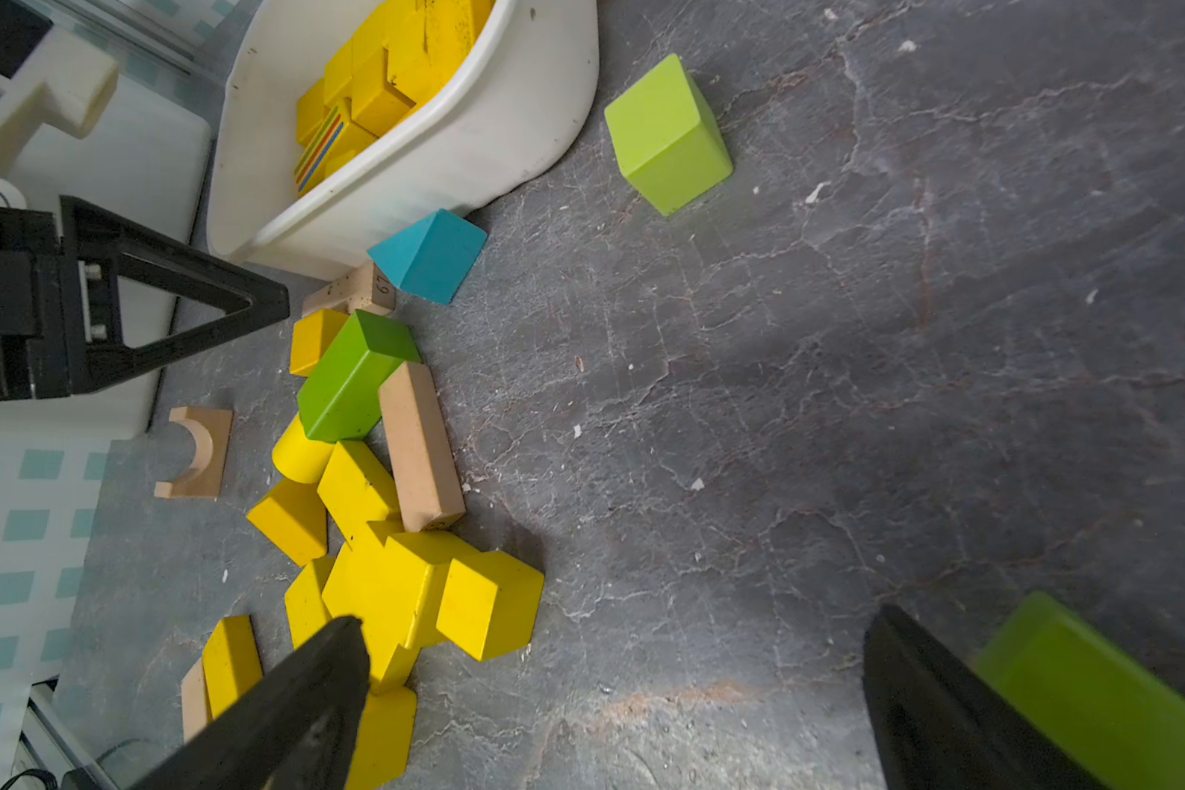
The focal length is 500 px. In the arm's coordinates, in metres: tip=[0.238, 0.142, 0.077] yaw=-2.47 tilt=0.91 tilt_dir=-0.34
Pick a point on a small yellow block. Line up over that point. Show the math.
Small yellow block: pixel (493, 586)
Spot straight below the gripper: (741, 605)
Gap right in the image ~ -0.080 m
Gap up in the image ~ 0.001 m
Image right, in the arm's axes = (cos(yaw), sin(yaw)) = (cos(-2.47), sin(-2.47)) = (-0.783, -0.622)
Image up, in the arm's axes = (-sin(yaw), cos(yaw)) = (0.622, -0.783)
Move = gap right * image right + gap up * image up = -0.080 * (-0.783, -0.622) + 0.001 * (0.622, -0.783) = (0.063, 0.049) m
Target = tip + move = (0.238, 0.142) + (0.063, 0.049) = (0.301, 0.191) m
Length of the move = sqrt(0.063**2 + 0.049**2) = 0.080 m
Lined up before the move (within 0.02 m)? 0.080 >= 0.02, so no
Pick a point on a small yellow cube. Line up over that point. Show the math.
Small yellow cube: pixel (389, 714)
Spot straight below the gripper: (741, 605)
Gap right in the image ~ -0.146 m
Gap up in the image ~ -0.051 m
Image right, in the arm's axes = (cos(yaw), sin(yaw)) = (cos(-2.47), sin(-2.47)) = (-0.783, -0.622)
Image up, in the arm's axes = (-sin(yaw), cos(yaw)) = (0.622, -0.783)
Move = gap right * image right + gap up * image up = -0.146 * (-0.783, -0.622) + (-0.051) * (0.622, -0.783) = (0.083, 0.131) m
Target = tip + move = (0.238, 0.142) + (0.083, 0.131) = (0.321, 0.273) m
Length of the move = sqrt(0.083**2 + 0.131**2) = 0.155 m
Lined up before the move (within 0.02 m)? 0.155 >= 0.02, so no
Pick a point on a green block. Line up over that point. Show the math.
Green block: pixel (673, 157)
Spot straight below the gripper: (741, 605)
Gap right in the image ~ -0.004 m
Gap up in the image ~ 0.128 m
Image right, in the arm's axes = (cos(yaw), sin(yaw)) = (cos(-2.47), sin(-2.47)) = (-0.783, -0.622)
Image up, in the arm's axes = (-sin(yaw), cos(yaw)) = (0.622, -0.783)
Move = gap right * image right + gap up * image up = -0.004 * (-0.783, -0.622) + 0.128 * (0.622, -0.783) = (0.083, -0.098) m
Target = tip + move = (0.238, 0.142) + (0.083, -0.098) = (0.321, 0.044) m
Length of the move = sqrt(0.083**2 + (-0.098)**2) = 0.128 m
Lined up before the move (within 0.02 m)? 0.128 >= 0.02, so no
